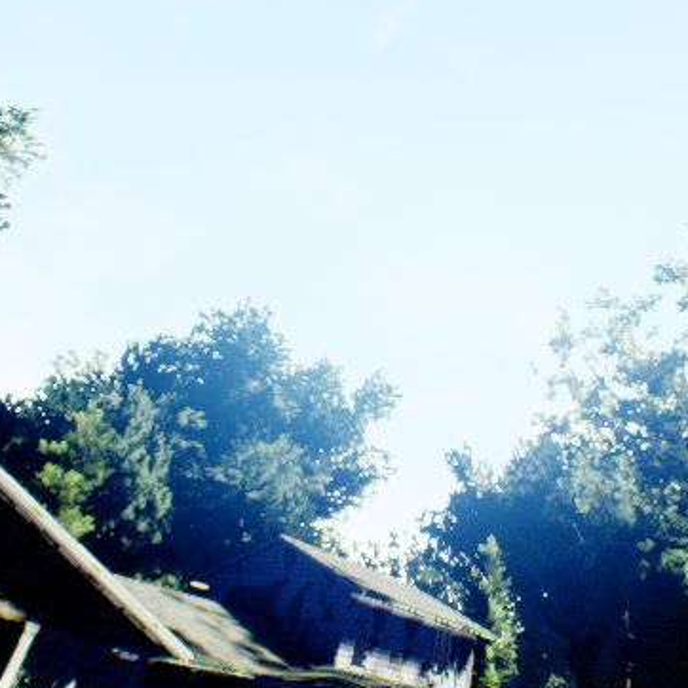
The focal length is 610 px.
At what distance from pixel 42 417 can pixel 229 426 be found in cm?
1296

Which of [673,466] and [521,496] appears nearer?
[673,466]

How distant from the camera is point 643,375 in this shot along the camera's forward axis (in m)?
24.2

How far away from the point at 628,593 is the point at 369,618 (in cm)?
5644

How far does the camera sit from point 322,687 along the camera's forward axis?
21.6 metres

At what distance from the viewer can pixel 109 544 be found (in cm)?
4262

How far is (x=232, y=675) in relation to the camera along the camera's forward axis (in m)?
24.6

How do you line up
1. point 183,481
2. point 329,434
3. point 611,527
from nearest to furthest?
point 183,481 < point 329,434 < point 611,527

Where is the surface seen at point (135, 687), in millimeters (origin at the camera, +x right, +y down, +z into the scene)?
(-3972, 6753, 14455)

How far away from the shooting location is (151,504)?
143 ft

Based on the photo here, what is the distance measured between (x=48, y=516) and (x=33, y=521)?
617 millimetres

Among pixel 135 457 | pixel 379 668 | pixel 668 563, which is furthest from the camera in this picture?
pixel 668 563

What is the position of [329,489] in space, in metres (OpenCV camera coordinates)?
(-0.63, 11.40, 52.65)

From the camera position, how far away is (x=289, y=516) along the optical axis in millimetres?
42694

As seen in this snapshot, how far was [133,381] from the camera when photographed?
52385 millimetres

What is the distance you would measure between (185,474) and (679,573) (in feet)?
164

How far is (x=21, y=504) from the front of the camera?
42.2 feet

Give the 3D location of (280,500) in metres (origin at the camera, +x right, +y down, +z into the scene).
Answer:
(-3.53, 9.47, 41.33)

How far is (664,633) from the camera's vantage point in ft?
244

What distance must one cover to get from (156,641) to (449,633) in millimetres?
22558

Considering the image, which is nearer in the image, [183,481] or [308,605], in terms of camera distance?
[308,605]

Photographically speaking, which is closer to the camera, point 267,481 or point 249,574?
point 249,574

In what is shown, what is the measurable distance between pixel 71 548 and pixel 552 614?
74.9 m
